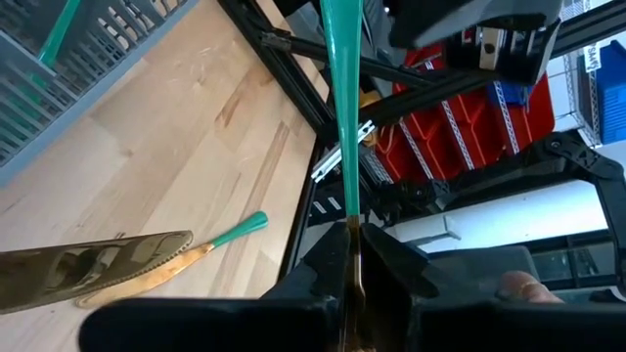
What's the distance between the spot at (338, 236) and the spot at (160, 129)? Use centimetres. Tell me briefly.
It comes to 30.7cm.
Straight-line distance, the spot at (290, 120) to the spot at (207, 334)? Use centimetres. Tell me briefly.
approx 54.7cm
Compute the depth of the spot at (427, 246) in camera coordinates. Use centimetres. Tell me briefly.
Roughly 192.4cm from the viewpoint.
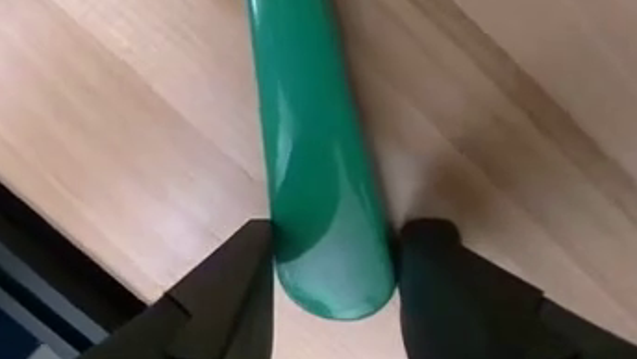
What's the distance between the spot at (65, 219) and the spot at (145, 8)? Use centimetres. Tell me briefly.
It comes to 4.5cm.
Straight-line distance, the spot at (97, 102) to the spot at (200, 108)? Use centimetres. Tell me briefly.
approx 1.7cm
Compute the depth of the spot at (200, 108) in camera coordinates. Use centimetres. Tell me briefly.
Roughly 8.9cm from the viewpoint.
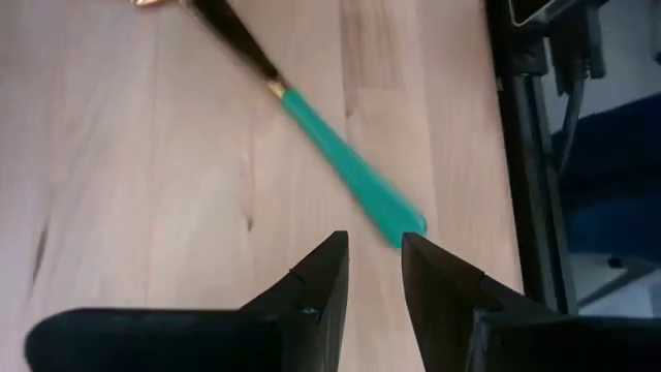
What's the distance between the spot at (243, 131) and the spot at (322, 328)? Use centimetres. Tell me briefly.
It comes to 12.5cm.
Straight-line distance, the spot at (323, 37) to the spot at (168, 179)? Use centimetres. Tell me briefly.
approx 11.0cm
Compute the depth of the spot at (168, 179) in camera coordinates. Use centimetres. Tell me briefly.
Roughly 15.5cm from the viewpoint.
